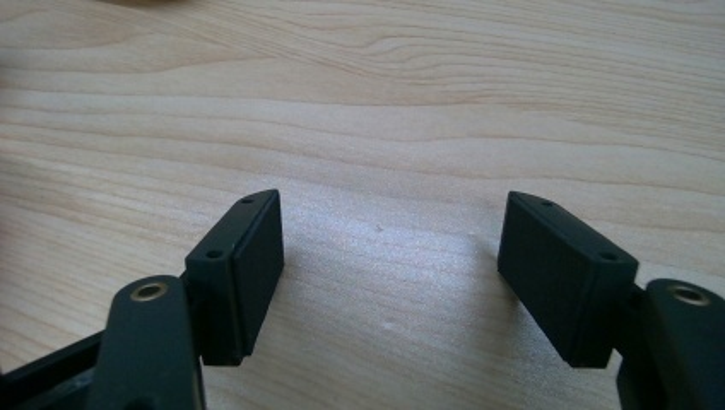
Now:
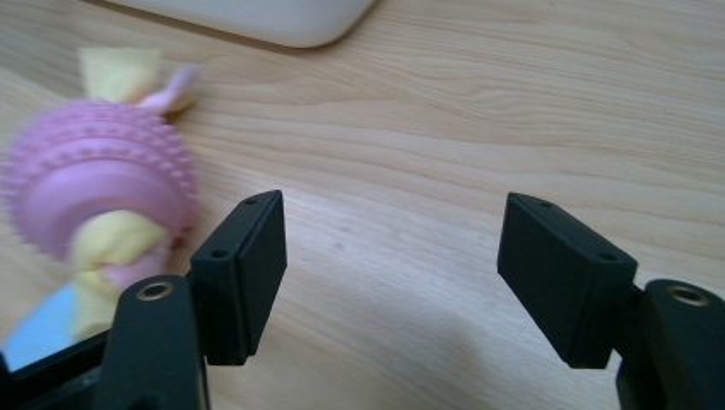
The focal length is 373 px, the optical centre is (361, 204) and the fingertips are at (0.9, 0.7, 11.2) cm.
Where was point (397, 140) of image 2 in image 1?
[272, 111]
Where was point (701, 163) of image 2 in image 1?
[630, 113]
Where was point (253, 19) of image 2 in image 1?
out of view
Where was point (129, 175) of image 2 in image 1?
out of view
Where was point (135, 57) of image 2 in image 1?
out of view
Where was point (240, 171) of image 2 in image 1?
[54, 169]
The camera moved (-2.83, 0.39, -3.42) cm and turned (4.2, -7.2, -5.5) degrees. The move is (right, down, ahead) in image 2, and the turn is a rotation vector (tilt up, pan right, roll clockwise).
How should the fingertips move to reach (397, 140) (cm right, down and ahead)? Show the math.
Match in image 1: (272, 111)
Lens distortion: small
Corrected for the turn = (272, 111) rotated by (-4.2, 7.2, 5.5) degrees = (329, 136)
Parallax in x = 329 − 397 = -68 px
Pixels from centre = 329 − 361 = -32 px
Depth = (focal length × move right − pixels from centre × move ahead) / parallax = (373 × (-2.83) − (-32) × (-3.42)) / (-68) = (-1055.59 − 109.44) / (-68) = -1165.03 / (-68) = 17.1 cm
Right of the camera = (x − centre x) × depth / focal length = (397 − 361) × 17.1 / 373 = 1.7 cm
Down from the camera = (y − centre y) × depth / focal length = (140 − 204) × 17.1 / 373 = -2.9 cm
From the fingertips = (right, down, depth) − fingertips = (1.7, -2.9, 17.1) − (0.9, 0.7, 11.2) = (0.8, -3.6, 5.9) cm
Between the fingers? no
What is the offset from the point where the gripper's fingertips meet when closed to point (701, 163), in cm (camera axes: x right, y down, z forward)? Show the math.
Match in image 1: (630, 113)
Lens distortion: small, but the point shifts too little to triangulate reliably
Estimated depth ≈ 15.5 cm
Right of the camera ≈ 14.3 cm
Down from the camera ≈ -1.7 cm
From the fingertips = (right, down, depth) − fingertips = (14.3, -1.7, 15.5) − (0.9, 0.7, 11.2) = (13.4, -2.4, 4.3) cm
Between the fingers? no
